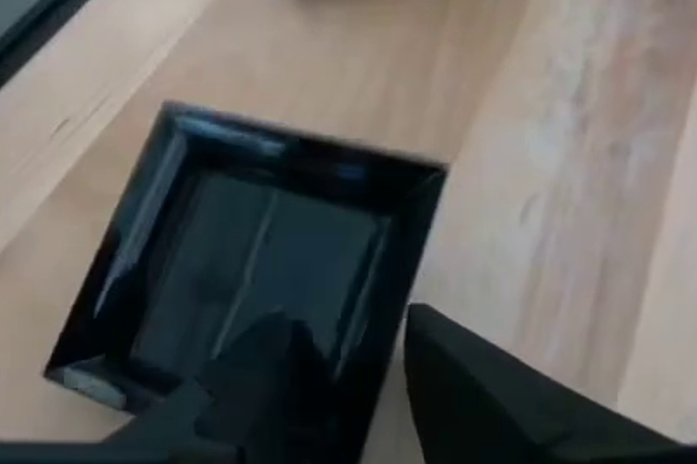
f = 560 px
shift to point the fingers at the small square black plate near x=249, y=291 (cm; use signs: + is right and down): [-1.8, -0.6]
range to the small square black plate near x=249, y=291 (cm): 11.0
